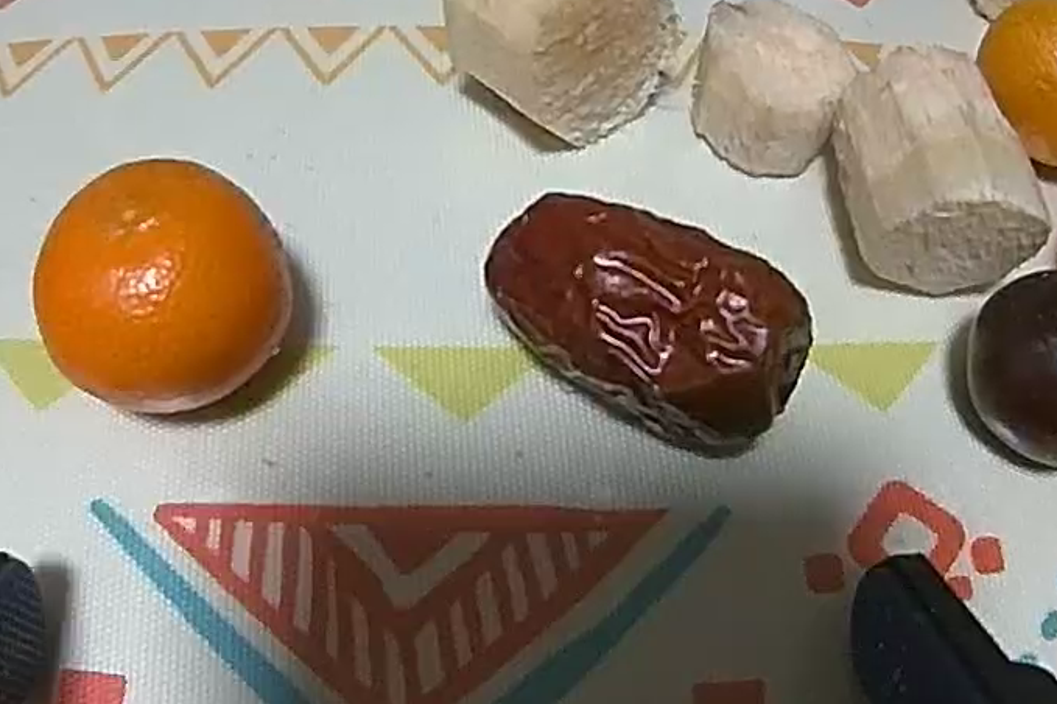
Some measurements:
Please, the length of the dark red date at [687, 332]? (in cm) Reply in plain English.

Taking its longest dimension, the dark red date at [687, 332] measures about 4.3 cm.

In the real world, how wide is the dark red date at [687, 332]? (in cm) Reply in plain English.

To grasp the dark red date at [687, 332], the gripper must open about 2.4 cm.

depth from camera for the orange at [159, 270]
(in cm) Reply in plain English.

In camera coordinates, the orange at [159, 270] has a depth of 11.1 cm.

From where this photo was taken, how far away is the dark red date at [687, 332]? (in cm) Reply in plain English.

Looking through the camera, the dark red date at [687, 332] is about 11.2 cm away.

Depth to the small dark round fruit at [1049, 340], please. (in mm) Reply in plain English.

Seen from the camera, the small dark round fruit at [1049, 340] lies at a depth of 112 mm.

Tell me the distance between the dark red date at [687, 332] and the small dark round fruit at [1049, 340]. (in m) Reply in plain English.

The 3D distance between the dark red date at [687, 332] and the small dark round fruit at [1049, 340] comes to 0.054 m.

